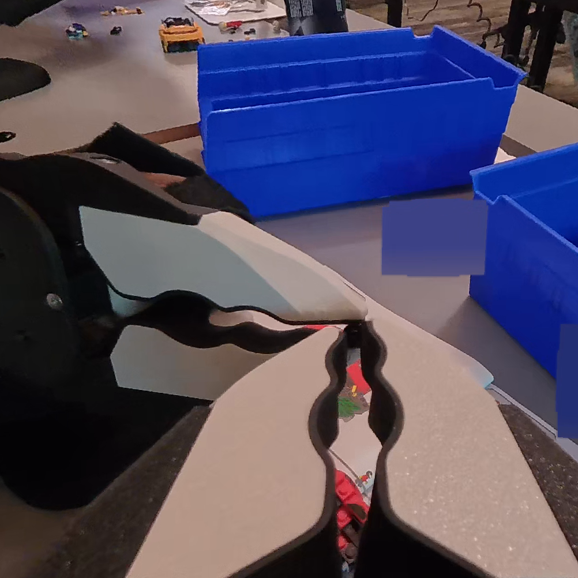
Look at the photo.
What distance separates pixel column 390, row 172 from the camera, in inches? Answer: 18.4
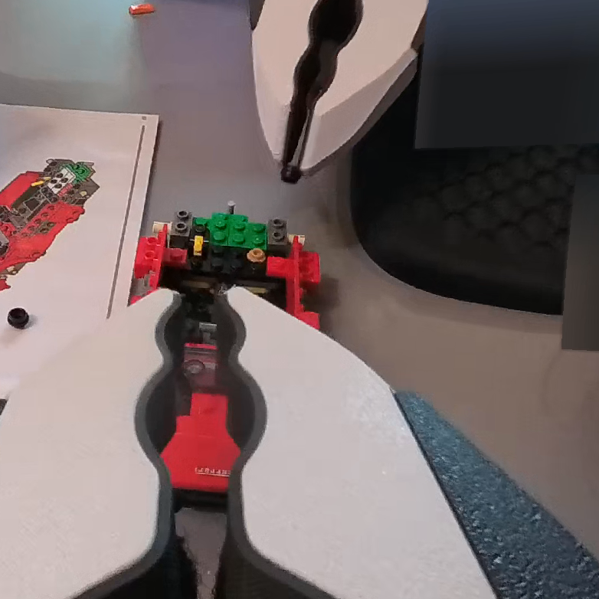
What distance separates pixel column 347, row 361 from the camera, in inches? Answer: 4.2
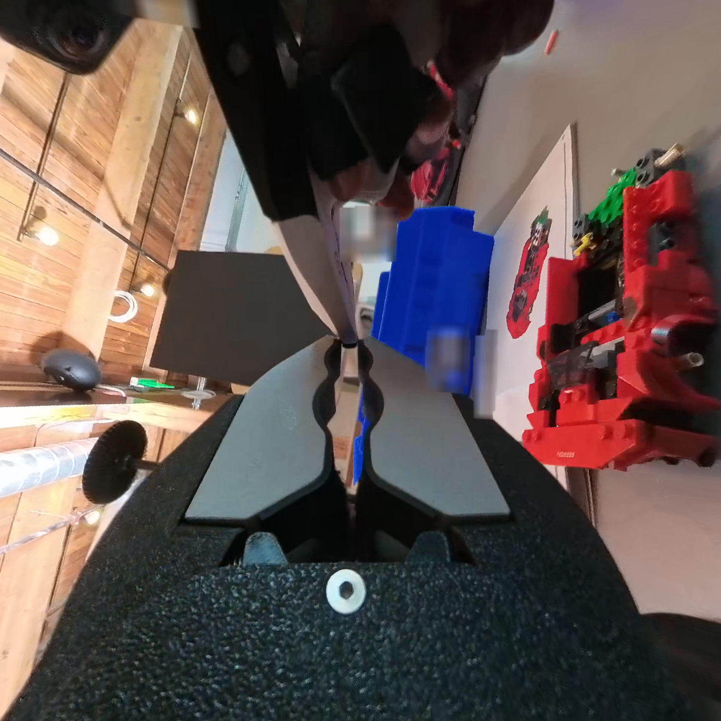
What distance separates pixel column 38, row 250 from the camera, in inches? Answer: 100.7
